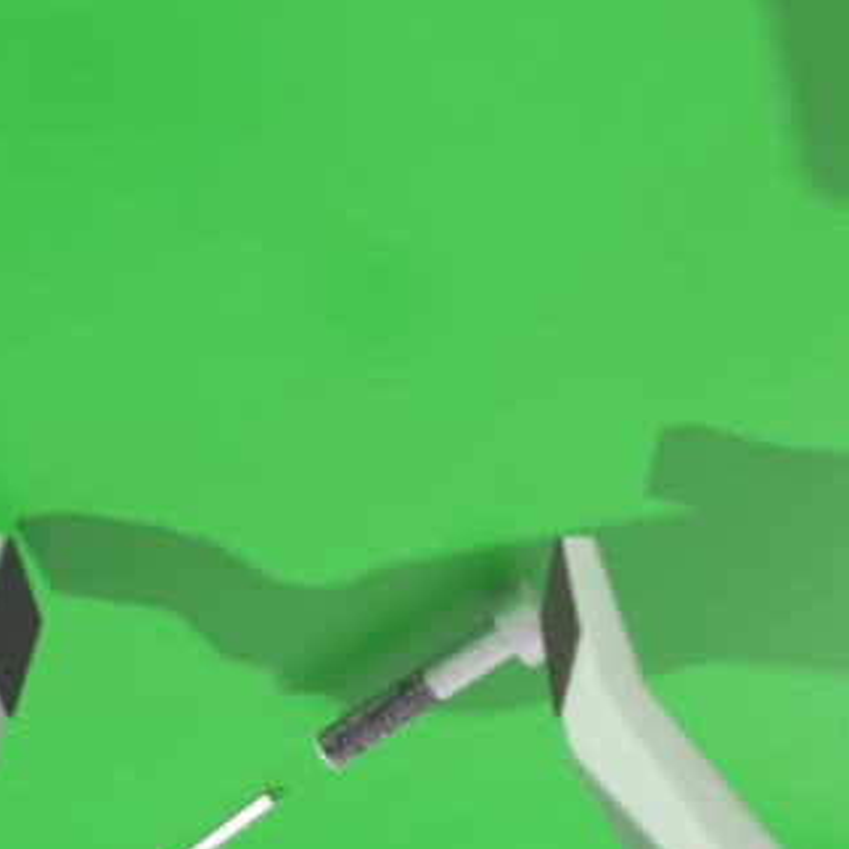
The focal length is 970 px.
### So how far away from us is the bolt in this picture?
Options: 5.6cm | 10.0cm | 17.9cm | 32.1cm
17.9cm

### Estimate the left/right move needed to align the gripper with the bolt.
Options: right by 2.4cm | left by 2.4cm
right by 2.4cm

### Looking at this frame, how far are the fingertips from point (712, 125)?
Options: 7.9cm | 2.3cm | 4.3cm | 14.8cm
7.9cm

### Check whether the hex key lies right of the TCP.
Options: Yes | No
No

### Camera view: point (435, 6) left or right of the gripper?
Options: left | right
right

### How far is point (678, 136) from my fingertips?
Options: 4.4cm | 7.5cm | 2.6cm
7.5cm

